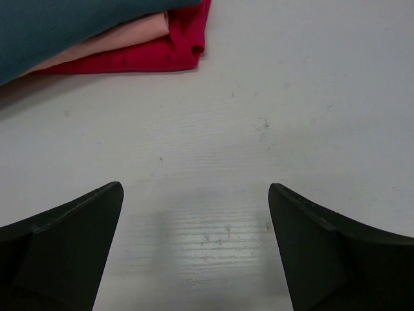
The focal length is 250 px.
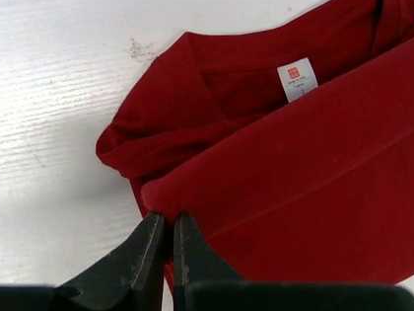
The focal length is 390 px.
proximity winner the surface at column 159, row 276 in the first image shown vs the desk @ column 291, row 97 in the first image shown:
the surface at column 159, row 276 in the first image shown
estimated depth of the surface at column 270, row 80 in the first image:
24 cm
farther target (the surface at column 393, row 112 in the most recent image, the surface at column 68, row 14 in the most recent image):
the surface at column 68, row 14 in the most recent image
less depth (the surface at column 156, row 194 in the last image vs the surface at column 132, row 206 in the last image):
the surface at column 156, row 194 in the last image
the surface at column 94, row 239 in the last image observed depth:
24 cm
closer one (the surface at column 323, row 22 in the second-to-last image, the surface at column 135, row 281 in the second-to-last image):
the surface at column 135, row 281 in the second-to-last image
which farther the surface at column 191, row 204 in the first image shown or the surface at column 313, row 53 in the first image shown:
the surface at column 313, row 53 in the first image shown
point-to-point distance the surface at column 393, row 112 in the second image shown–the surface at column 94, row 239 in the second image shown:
18 cm
